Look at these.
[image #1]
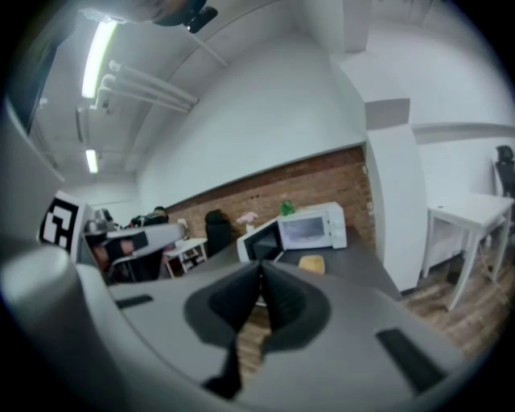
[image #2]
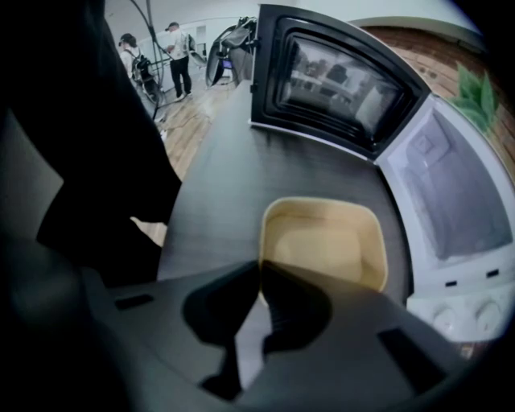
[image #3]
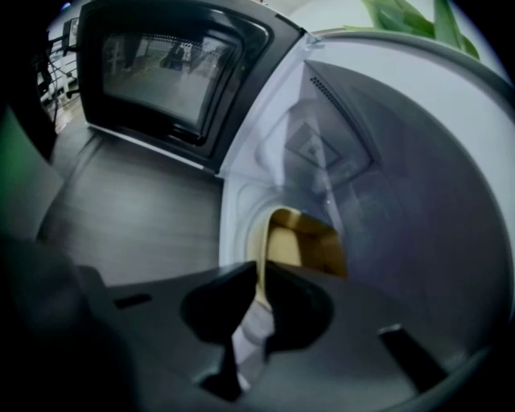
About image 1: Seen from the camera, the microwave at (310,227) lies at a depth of 37.2 inches.
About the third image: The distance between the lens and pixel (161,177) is 6.5 inches.
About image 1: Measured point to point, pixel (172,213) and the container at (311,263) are 105.8 inches apart.
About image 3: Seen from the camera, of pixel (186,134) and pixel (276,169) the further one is pixel (276,169).
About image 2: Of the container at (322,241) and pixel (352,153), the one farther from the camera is pixel (352,153).
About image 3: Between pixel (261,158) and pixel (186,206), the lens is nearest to pixel (186,206).
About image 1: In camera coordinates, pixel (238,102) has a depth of 43.6 inches.
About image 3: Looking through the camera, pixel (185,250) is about 5.7 inches away.
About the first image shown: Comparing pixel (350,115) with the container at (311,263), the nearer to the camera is the container at (311,263).
